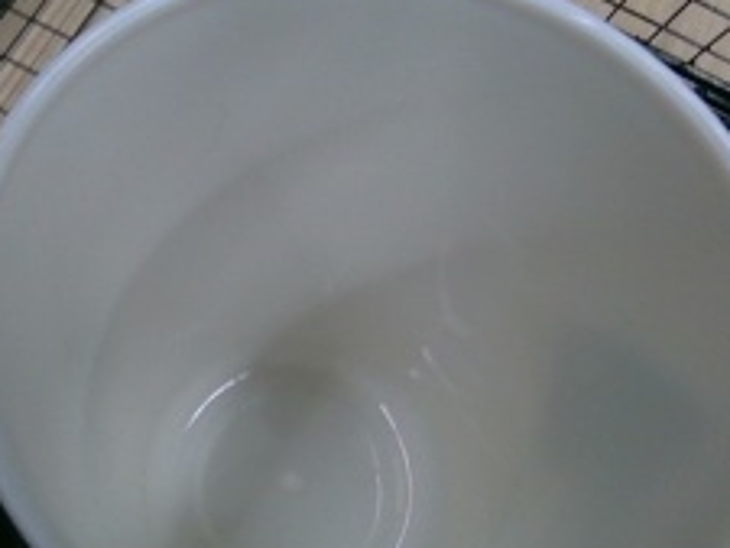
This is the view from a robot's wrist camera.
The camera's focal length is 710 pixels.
Any idea how far the spot at (520, 218) is from the spot at (326, 89)? Give it in millimetres. Roughly is fine.
25
How far off is the spot at (520, 218) from whoever took this picture? Give it in millimetres. Roughly is fine.
80
Let me know whether the spot at (326, 89) is farther from the camera than 30 mm. (Y/N)
Y
Estimate depth: the spot at (624, 387). Give it in millimetres. Roughly is fine.
74
i need the depth for the spot at (566, 111)
Give it in millimetres. Roughly is fine.
70
Estimate the distance from the camera to the spot at (261, 21). Give it in millimetres. Roughly is fine.
66
